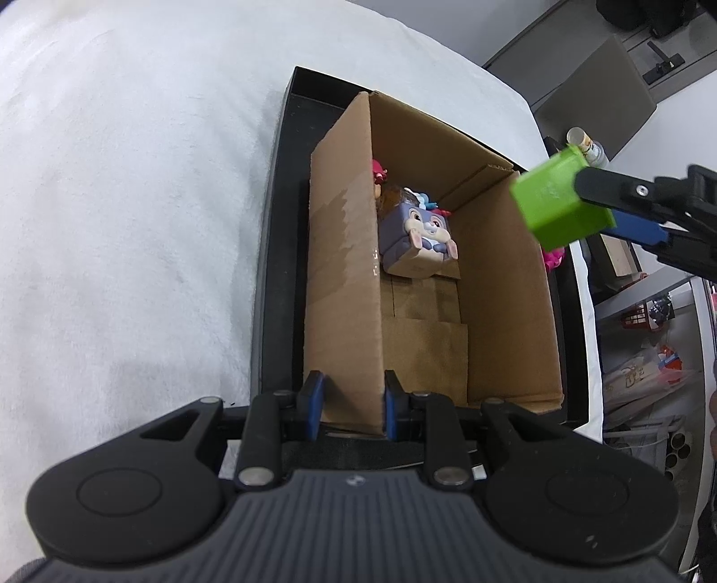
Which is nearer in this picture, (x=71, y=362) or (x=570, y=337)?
(x=71, y=362)

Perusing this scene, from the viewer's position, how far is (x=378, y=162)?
23.3 cm

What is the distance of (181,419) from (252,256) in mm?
161

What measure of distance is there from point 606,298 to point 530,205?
0.66 metres

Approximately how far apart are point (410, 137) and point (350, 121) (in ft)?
0.17

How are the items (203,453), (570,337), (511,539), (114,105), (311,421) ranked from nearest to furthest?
(511,539)
(203,453)
(311,421)
(114,105)
(570,337)

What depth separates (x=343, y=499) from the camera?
52 millimetres

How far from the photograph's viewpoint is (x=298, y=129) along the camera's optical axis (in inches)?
10.62

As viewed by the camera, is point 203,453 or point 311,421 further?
point 311,421

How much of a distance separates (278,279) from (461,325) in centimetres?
15.3

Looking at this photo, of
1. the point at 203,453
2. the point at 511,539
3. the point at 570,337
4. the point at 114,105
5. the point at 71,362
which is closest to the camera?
the point at 511,539

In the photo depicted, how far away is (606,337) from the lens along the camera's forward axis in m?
0.82

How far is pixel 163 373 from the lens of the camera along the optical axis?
6.96 inches

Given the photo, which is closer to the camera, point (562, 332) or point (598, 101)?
point (562, 332)

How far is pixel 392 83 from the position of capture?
1.215 ft

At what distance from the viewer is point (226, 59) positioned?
0.26 m

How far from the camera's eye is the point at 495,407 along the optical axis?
8.9 cm

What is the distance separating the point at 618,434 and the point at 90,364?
0.99 metres

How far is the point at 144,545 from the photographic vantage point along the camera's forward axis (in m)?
0.04

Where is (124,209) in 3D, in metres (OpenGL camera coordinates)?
(-0.157, 0.063, -0.186)

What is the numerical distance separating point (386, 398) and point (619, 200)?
139 millimetres

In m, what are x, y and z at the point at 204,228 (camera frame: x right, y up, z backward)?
(-0.103, 0.050, -0.212)

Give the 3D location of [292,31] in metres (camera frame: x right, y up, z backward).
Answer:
(-0.077, 0.341, -0.319)
